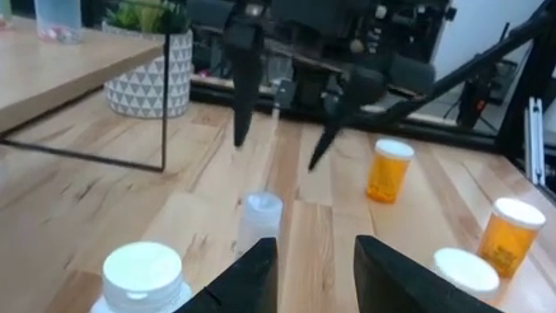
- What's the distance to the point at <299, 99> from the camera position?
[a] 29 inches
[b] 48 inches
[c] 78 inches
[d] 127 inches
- a
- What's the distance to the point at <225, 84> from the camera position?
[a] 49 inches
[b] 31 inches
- b
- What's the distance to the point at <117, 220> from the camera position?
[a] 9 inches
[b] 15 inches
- b
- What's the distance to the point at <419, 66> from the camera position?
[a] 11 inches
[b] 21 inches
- a
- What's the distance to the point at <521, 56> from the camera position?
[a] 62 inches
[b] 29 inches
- b
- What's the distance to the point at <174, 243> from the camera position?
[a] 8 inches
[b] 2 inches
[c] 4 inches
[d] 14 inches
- d
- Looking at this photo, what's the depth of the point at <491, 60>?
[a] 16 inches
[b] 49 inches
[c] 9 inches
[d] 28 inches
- d
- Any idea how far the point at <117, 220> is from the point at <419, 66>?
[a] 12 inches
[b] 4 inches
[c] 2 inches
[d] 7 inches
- a
